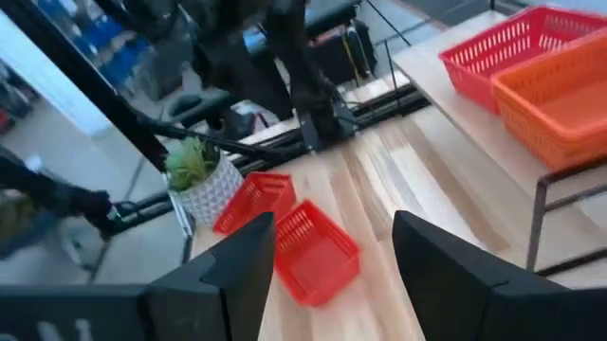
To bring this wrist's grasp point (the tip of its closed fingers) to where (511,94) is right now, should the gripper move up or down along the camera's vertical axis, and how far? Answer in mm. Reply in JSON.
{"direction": "up", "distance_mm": 94}

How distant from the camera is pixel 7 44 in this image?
2.796 metres

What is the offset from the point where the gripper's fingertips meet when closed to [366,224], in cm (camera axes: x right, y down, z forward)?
(9.0, 6.9, 41.3)

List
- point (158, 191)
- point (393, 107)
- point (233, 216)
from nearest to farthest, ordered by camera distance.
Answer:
point (233, 216)
point (393, 107)
point (158, 191)

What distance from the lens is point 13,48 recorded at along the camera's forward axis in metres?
2.823

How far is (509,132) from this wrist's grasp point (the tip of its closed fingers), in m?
0.329

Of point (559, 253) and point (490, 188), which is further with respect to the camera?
point (490, 188)

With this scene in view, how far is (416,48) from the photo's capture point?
0.575 m

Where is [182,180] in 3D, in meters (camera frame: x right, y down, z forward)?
(-0.235, 0.015, 0.582)

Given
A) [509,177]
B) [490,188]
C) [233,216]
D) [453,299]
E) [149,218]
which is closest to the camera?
[453,299]

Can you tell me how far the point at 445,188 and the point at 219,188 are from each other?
408 mm

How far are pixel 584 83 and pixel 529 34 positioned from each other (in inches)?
5.20

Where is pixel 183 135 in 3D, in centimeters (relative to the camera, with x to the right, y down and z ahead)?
(-25.1, -7.4, 62.8)

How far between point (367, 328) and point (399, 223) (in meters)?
0.361

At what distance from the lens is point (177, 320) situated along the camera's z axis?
4.4cm

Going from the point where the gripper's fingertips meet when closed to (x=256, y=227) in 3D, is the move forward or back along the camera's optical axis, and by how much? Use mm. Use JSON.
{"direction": "back", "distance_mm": 19}

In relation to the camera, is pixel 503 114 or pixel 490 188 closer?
pixel 503 114

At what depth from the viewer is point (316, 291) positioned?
0.425m

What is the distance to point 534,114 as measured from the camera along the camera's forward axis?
0.886 ft

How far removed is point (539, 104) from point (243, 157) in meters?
0.589

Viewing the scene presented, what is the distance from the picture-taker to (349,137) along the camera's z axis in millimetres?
700

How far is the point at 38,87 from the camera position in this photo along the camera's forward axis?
303.0 centimetres

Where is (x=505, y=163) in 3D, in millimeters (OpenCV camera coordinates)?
(213, -10, 328)

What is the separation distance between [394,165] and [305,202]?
193 mm

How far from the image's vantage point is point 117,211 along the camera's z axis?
0.780 metres

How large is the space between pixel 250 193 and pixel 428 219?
0.347 meters

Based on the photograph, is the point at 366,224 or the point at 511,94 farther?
the point at 366,224
